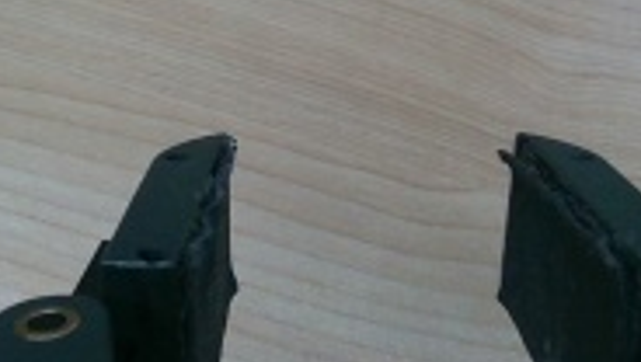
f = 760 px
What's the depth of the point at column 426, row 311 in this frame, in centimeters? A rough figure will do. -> It's roughly 16 cm from the lens.
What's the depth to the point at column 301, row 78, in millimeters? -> Close to 199 mm.
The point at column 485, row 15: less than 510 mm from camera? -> yes
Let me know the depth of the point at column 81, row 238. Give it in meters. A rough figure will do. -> Somewhere near 0.17 m.
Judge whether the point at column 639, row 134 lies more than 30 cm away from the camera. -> no
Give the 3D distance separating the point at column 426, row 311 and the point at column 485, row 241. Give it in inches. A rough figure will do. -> Somewhere around 1 in.
